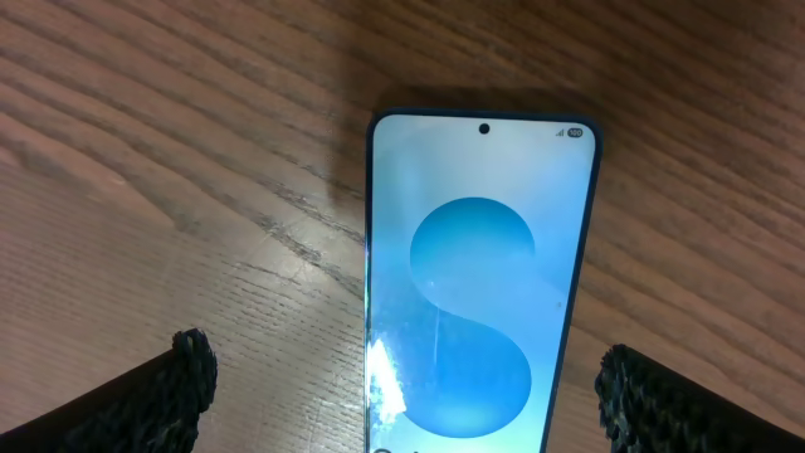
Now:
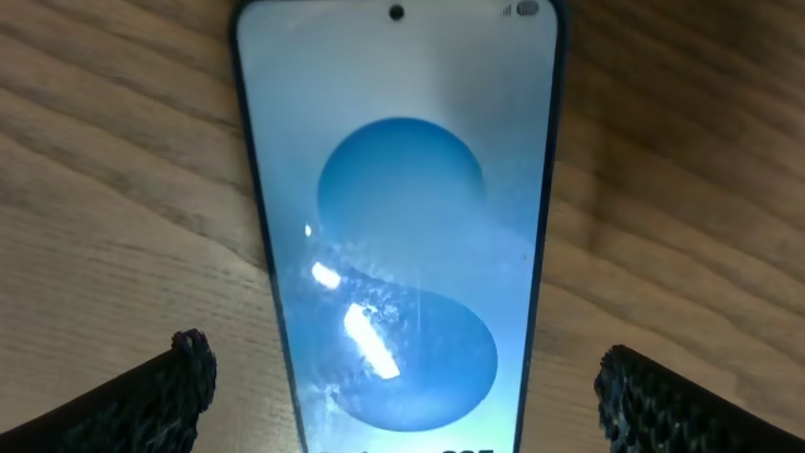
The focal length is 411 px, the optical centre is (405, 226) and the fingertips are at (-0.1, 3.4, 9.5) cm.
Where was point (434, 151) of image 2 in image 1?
[500, 222]
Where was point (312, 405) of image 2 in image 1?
[380, 408]
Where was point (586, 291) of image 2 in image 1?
[606, 336]
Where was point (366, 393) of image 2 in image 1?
[424, 401]
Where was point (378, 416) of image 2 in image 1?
[431, 422]
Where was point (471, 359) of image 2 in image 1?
[509, 382]
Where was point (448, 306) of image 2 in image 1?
[497, 337]
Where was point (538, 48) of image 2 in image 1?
[580, 158]
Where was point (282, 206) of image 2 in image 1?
[384, 251]
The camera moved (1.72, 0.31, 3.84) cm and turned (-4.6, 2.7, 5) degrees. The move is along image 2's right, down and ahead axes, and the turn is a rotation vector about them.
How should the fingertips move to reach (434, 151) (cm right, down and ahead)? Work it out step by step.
Same point in image 1: (500, 222)
Lens distortion: small
With the camera's turn undone = (500, 222) rotated by (4.6, -2.7, -5) degrees = (478, 182)
Disparity in x = 478 - 434 = 44 px
Pixels from centre = 478 - 405 = 73 px
Depth = (focal length * move right - pixels from centre * move ahead) / disparity = (411 * 1.72 - 73 * 3.84) / 44 = (706.92 - 280.32) / 44 = 426.6 / 44 = 9.7 cm
Right of the camera = (x - centre x) * depth / focal length = (434 - 405) * 9.7 / 411 = 0.7 cm
Down from the camera = (y - centre y) * depth / focal length = (151 - 226) * 9.7 / 411 = -1.8 cm
From the fingertips = (right, down, depth) - fingertips = (0.7, -1.8, 9.7) - (-0.1, 3.4, 9.5) = (0.8, -5.2, 0.2) cm
Between the fingers? no
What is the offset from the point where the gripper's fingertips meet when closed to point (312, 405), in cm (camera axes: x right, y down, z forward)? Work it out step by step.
Same point in image 1: (380, 408)
Lens distortion: small
With the camera's turn undone = (380, 408) rotated by (4.6, -2.7, -5) degrees = (376, 373)
Disparity in x = 376 - 312 = 64 px
Pixels from centre = 376 - 405 = -29 px
Depth = (focal length * move right - pixels from centre * move ahead) / disparity = (411 * 1.72 - (-29) * 3.84) / 64 = (706.92 - (-111.36)) / 64 = 818.28 / 64 = 12.8 cm
Right of the camera = (x - centre x) * depth / focal length = (312 - 405) * 12.8 / 411 = -2.9 cm
Down from the camera = (y - centre y) * depth / focal length = (405 - 226) * 12.8 / 411 = 5.6 cm
From the fingertips = (right, down, depth) - fingertips = (-2.9, 5.6, 12.8) - (-0.1, 3.4, 9.5) = (-2.8, 2.2, 3.3) cm
Between the fingers? no
